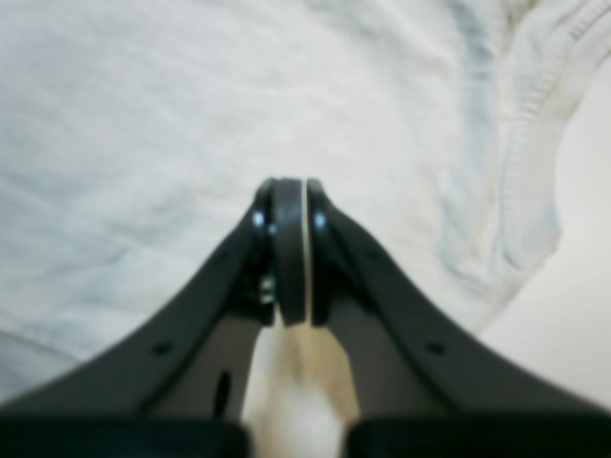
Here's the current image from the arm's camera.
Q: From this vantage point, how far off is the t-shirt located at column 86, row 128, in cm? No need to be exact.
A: 14 centimeters.
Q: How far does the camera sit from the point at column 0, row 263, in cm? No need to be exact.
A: 13 centimeters.
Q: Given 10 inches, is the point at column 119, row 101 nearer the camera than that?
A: Yes.
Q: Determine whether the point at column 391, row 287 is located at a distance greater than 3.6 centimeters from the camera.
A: Yes.
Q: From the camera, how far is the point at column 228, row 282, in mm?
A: 75 millimeters.
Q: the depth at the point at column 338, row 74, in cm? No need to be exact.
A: 15 centimeters.
